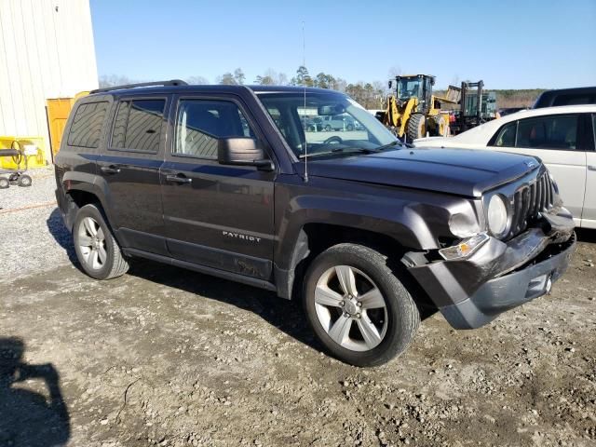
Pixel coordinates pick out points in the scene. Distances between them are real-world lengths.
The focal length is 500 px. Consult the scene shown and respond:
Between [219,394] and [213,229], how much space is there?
137cm

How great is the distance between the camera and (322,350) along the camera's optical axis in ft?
12.3

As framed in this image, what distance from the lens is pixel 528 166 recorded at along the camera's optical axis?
12.1ft

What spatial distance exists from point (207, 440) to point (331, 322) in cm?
123

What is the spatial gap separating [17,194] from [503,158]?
37.8 ft

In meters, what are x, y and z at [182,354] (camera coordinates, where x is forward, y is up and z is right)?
(3.78, -0.99, -0.87)

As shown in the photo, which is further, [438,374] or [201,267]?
[201,267]

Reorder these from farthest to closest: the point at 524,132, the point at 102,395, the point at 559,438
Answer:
the point at 524,132 → the point at 102,395 → the point at 559,438

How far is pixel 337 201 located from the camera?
3.33 meters

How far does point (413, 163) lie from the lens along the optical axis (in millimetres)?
3443

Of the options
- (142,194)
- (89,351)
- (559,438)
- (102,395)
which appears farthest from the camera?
(142,194)

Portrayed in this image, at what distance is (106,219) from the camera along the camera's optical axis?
527 cm

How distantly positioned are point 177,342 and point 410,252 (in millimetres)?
2024

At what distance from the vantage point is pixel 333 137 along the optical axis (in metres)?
4.09

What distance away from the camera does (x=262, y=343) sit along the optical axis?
3.92m

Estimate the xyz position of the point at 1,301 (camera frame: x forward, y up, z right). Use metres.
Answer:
(4.98, -0.78, -2.96)

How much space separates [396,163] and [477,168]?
0.53 meters

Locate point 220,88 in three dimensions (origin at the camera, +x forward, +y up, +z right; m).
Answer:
(4.14, 1.12, -0.65)

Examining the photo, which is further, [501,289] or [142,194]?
[142,194]

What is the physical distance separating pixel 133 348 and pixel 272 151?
188 centimetres

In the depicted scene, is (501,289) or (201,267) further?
(201,267)

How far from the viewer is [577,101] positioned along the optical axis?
8.42m

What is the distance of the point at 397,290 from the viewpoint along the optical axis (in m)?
3.20
